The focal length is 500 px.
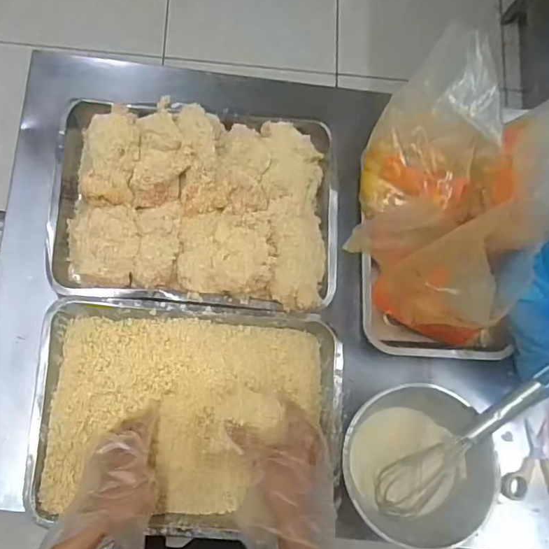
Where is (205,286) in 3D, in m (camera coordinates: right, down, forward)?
(-0.095, 0.018, 0.673)

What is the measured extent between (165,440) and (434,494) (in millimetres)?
352

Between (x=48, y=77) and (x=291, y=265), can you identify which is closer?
(x=291, y=265)

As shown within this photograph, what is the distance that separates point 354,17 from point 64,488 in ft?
6.692

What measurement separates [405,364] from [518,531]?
27.3cm

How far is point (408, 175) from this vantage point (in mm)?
717

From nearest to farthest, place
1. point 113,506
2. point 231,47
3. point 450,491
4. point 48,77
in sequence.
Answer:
point 113,506 < point 450,491 < point 48,77 < point 231,47

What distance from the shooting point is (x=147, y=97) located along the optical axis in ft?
2.677

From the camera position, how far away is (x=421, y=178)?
2.338ft

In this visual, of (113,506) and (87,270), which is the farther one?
(87,270)

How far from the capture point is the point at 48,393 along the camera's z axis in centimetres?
58.6

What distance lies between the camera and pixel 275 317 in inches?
26.68

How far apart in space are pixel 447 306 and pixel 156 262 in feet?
1.193

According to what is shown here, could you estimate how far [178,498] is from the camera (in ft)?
1.967

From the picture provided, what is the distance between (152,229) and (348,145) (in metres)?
0.354

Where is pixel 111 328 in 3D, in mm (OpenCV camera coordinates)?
(-220, 73, 649)

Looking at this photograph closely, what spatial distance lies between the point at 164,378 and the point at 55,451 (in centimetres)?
16.6

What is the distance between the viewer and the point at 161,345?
0.635 m

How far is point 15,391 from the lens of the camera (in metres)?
0.616

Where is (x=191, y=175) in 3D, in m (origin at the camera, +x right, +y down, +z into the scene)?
(-0.115, -0.130, 0.690)

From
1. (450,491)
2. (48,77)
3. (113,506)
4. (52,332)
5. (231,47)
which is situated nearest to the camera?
(113,506)

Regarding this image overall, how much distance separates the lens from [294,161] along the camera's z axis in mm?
727

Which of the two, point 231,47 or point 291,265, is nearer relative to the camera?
point 291,265
